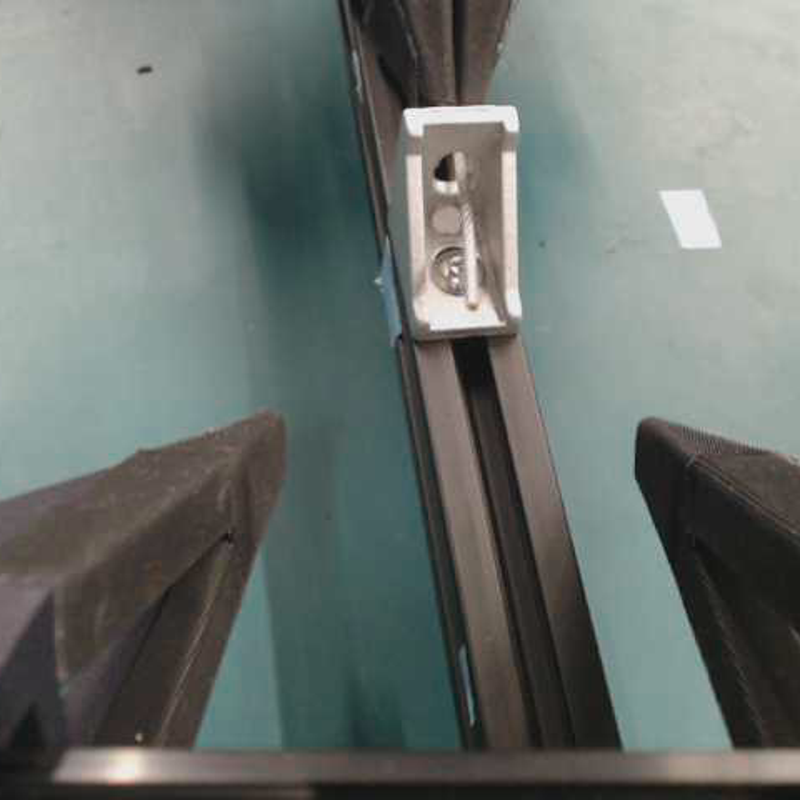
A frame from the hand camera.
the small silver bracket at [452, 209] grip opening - 2 cm
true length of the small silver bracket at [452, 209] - 4 cm
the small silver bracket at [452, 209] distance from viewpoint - 18 cm
